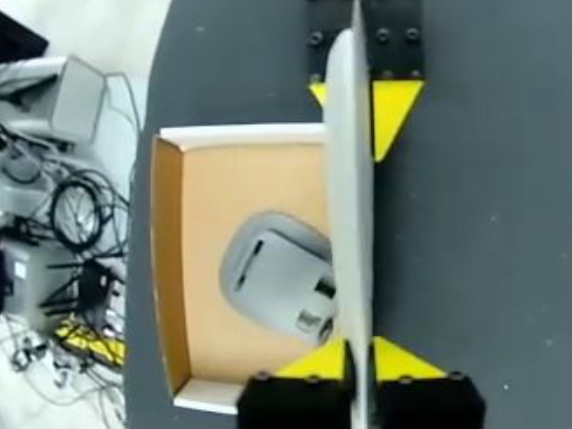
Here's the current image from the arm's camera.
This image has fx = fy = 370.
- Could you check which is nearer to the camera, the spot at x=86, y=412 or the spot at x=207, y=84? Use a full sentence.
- Of the spot at x=86, y=412 and the spot at x=207, y=84, the camera is closer to the spot at x=207, y=84.
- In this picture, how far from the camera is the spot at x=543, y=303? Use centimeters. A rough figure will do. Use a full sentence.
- The camera is separated from the spot at x=543, y=303 by 24 cm.
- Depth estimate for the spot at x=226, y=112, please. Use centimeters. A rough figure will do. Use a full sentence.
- Measured from the camera, the spot at x=226, y=112 is 28 cm away.
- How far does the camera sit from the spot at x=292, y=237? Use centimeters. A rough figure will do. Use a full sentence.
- Seen from the camera, the spot at x=292, y=237 lies at a depth of 26 cm.
